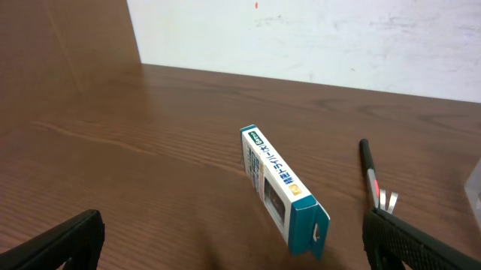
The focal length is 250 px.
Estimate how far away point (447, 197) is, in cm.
30.7
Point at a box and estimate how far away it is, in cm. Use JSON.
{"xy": [299, 214], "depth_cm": 20.7}
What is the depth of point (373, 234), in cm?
8.3
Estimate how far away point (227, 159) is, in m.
0.373
